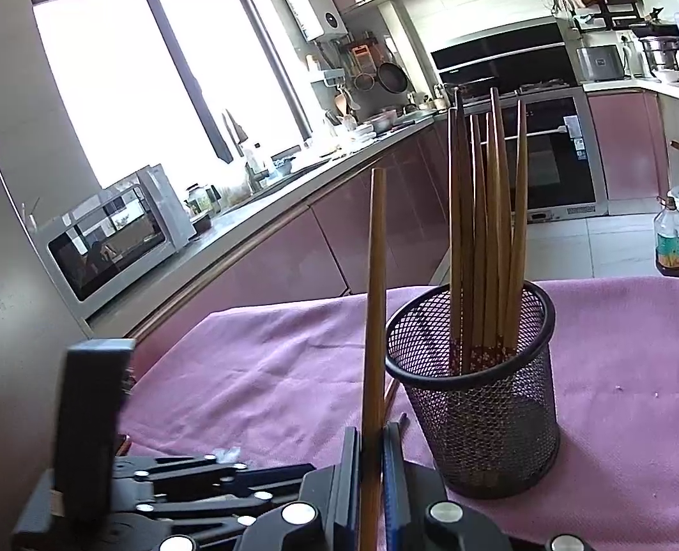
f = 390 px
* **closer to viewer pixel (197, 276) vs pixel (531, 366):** pixel (531, 366)
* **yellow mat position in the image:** not visible
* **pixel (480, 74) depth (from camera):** 85 inches
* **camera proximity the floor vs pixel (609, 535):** pixel (609, 535)
